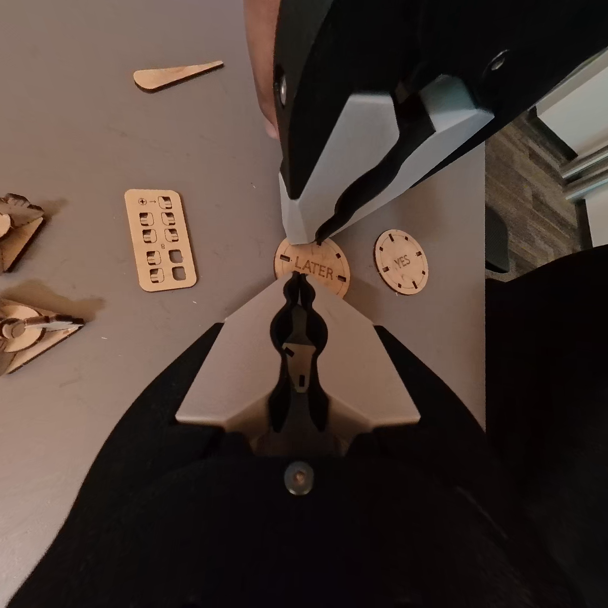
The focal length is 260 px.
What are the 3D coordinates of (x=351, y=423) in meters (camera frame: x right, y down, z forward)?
(0.013, 0.032, 0.067)

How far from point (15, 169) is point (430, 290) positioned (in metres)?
0.252

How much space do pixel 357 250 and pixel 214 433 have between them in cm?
15.3

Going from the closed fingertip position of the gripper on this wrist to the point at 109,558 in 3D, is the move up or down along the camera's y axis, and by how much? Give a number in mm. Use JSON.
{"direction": "down", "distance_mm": 55}

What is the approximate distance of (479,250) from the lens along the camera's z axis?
0.246m

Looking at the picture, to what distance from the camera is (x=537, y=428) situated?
0.167 m

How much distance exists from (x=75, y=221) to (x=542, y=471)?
0.291 meters

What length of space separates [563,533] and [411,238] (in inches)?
7.82

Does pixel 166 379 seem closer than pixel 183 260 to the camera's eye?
Yes

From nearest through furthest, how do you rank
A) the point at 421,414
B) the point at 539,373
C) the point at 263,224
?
the point at 421,414 < the point at 263,224 < the point at 539,373

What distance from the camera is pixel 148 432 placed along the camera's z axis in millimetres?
62

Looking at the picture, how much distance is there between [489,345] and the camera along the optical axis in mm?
226

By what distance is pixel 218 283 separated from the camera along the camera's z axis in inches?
5.43

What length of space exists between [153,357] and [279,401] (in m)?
0.080

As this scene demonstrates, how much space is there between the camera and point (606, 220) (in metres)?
2.117

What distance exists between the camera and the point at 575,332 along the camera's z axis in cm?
17.9

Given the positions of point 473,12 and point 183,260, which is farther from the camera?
point 183,260

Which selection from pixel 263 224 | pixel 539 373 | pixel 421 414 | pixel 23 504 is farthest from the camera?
pixel 539 373

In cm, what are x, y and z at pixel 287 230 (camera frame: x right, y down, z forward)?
(-0.9, -3.9, 13.4)

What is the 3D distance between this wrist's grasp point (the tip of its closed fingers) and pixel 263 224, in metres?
0.043

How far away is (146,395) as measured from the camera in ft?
0.230

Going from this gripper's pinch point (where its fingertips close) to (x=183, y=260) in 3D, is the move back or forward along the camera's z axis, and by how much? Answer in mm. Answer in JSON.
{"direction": "back", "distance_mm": 22}

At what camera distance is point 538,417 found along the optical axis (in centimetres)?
17.0

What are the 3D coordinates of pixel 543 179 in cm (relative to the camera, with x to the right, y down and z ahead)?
(203.2, -105.8, 216.6)

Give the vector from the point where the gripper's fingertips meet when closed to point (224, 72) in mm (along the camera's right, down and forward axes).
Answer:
(-53, -139, 17)

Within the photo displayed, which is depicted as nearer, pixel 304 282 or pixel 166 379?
pixel 166 379

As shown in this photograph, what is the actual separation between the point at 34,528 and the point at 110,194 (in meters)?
0.139
